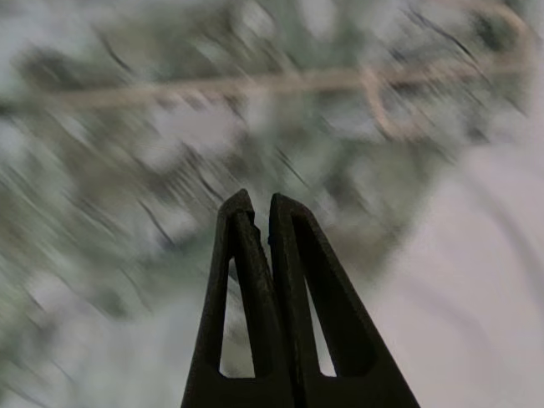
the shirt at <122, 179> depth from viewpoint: 28 centimetres
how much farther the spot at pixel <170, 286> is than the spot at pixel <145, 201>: 6 centimetres
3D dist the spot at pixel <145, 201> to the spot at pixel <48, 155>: 6 centimetres
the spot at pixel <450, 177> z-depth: 33 centimetres
